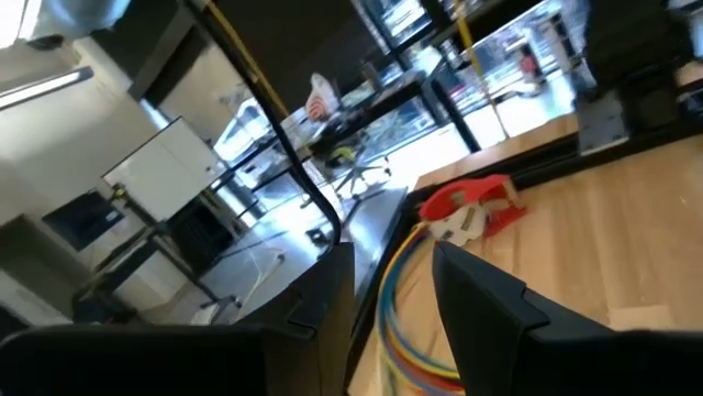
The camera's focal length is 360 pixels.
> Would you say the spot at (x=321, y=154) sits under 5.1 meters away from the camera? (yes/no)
Yes.
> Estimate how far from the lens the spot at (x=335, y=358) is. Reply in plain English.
The estimated depth of the spot at (x=335, y=358) from the camera is 0.074 meters.
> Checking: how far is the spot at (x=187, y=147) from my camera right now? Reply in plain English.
Relative to the camera, the spot at (x=187, y=147) sits at a depth of 4.165 meters.
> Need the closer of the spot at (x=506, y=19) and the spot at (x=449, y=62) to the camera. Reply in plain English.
Checking the spot at (x=506, y=19) against the spot at (x=449, y=62), the one with less depth is the spot at (x=506, y=19).
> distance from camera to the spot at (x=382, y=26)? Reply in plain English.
The range from the camera to the spot at (x=382, y=26) is 3.061 meters.
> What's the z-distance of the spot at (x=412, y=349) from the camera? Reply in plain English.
The estimated depth of the spot at (x=412, y=349) from the camera is 0.389 meters.
